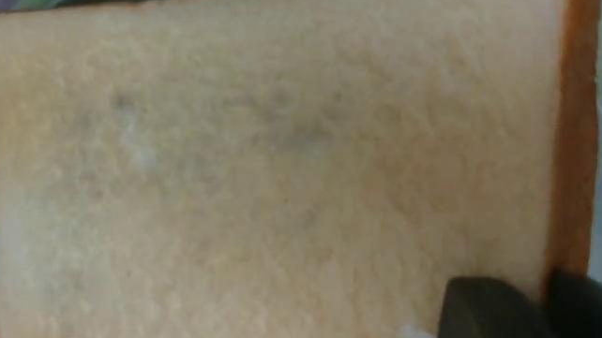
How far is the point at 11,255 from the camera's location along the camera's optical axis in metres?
0.153

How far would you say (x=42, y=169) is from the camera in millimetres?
150

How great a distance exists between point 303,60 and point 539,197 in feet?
0.137

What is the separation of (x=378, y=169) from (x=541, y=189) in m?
0.024

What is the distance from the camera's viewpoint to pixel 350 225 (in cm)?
13.9

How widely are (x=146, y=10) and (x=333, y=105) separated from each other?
1.43 inches

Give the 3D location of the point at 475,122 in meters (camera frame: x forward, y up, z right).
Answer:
(0.135, 0.007, 0.027)

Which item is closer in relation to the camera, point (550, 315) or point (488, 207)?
point (550, 315)

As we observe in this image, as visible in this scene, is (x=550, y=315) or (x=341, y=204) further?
(x=341, y=204)

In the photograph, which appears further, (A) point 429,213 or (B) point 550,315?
(A) point 429,213

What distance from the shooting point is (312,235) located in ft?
0.461

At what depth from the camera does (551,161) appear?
0.433ft

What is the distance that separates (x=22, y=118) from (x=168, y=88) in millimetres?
29

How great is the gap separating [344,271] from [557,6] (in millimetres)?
53

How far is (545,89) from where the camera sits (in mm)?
133

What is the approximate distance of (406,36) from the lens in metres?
0.138

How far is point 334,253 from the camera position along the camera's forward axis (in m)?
0.140

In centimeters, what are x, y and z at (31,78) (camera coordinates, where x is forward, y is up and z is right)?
(14.8, 1.6, -4.9)

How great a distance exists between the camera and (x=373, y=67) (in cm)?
13.8

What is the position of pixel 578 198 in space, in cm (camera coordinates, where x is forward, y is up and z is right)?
(14.0, -0.4, 4.3)

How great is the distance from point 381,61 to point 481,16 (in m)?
0.017
